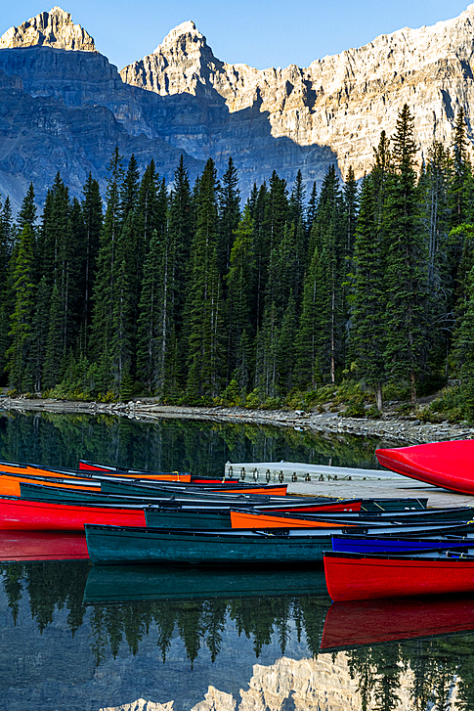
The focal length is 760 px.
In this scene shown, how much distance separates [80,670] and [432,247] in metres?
54.9

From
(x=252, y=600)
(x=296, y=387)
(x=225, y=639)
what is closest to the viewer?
(x=225, y=639)

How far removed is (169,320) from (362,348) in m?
29.7

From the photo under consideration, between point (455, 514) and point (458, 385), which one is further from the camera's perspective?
point (458, 385)

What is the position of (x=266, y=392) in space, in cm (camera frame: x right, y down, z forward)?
(269, 343, 7033)

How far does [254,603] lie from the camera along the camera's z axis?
12.5 m

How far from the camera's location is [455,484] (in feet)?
65.2

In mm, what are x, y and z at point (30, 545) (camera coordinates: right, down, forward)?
(-4522, 4158, 16561)

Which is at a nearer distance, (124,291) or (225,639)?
(225,639)

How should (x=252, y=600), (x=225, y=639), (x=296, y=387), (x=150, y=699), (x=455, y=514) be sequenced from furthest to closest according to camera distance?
(x=296, y=387) > (x=455, y=514) > (x=252, y=600) > (x=225, y=639) > (x=150, y=699)

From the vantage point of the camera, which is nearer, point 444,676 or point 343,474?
point 444,676

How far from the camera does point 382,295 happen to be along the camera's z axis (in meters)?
52.8

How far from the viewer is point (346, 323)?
220ft

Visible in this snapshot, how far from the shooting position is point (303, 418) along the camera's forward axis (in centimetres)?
5868

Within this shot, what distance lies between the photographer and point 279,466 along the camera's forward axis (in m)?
22.6

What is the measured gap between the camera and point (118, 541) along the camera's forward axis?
44.6 ft

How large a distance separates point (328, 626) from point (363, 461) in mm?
19179

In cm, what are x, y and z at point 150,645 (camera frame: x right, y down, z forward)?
(-117, 396, 1030)

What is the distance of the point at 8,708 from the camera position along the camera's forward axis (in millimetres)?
8163

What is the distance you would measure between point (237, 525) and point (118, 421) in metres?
41.1

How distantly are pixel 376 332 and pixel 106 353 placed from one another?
108 feet

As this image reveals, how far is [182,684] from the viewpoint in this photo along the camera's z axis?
8.98 m

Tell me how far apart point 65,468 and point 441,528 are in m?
10.0
